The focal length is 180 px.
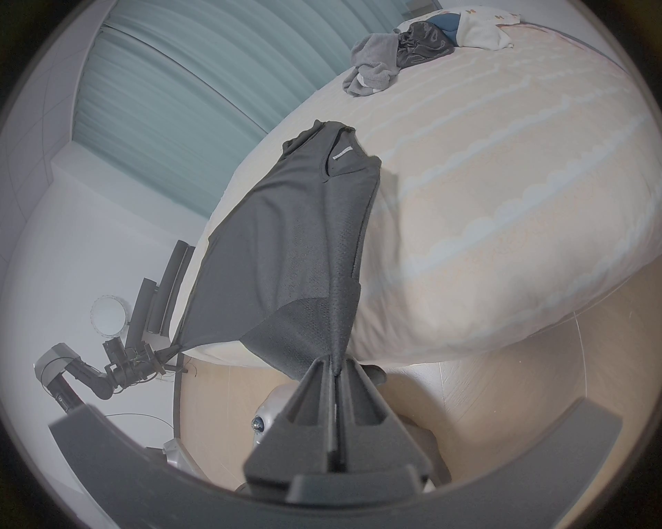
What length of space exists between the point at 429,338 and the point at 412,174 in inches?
6.10

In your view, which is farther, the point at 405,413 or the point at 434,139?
the point at 405,413

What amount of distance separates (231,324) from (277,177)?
0.310 m

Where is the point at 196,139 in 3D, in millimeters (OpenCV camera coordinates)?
(-1362, -1269, 1299)

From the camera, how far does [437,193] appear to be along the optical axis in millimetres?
137

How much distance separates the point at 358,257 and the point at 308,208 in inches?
4.89

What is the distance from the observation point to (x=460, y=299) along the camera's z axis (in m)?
0.104

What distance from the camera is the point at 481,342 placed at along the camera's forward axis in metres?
0.108

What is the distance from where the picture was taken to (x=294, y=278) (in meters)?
0.191

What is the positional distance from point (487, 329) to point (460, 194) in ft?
0.355

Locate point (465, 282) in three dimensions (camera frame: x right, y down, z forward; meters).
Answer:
(0.092, 0.012, 0.103)

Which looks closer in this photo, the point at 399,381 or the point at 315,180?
the point at 315,180

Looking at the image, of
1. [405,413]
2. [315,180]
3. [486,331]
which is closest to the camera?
[486,331]

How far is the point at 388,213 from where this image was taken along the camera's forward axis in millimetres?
162

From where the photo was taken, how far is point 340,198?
181 millimetres

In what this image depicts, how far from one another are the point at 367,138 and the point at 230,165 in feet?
6.505

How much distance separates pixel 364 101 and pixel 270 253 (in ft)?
1.308

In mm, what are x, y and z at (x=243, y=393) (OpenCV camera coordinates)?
(-489, 726, 806)

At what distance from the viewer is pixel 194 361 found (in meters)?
1.446

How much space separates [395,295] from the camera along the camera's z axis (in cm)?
13.1

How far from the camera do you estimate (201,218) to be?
88.20 inches

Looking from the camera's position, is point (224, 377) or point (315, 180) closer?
point (315, 180)

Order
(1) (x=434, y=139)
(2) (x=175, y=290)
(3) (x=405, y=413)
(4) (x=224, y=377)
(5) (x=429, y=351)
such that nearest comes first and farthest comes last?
(5) (x=429, y=351), (1) (x=434, y=139), (3) (x=405, y=413), (4) (x=224, y=377), (2) (x=175, y=290)
